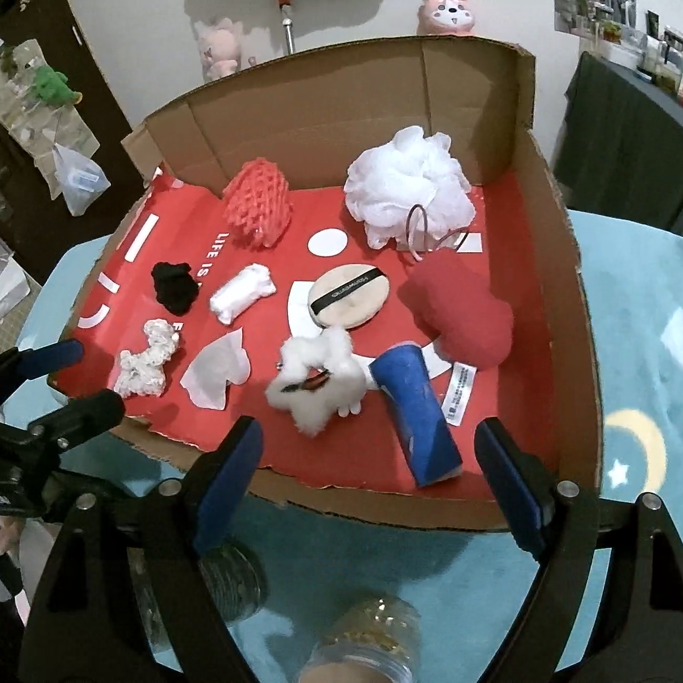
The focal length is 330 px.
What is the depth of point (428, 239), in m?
0.207
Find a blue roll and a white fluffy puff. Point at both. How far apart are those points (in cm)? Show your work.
Blue roll: at (400, 373), depth ≈ 16.9 cm
White fluffy puff: at (327, 352), depth ≈ 18.4 cm
Difference in the image plane ≈ 4.1 cm
Depth difference = 18.4 − 16.9 = 1.5 cm
Distance = √(difference in the image plane² + depth difference²) = √(4.1² + 1.5²) = 4.4 cm
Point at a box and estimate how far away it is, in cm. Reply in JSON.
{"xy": [309, 110], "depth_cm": 21.7}
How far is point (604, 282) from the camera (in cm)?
19.5
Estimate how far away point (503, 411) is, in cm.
16.3
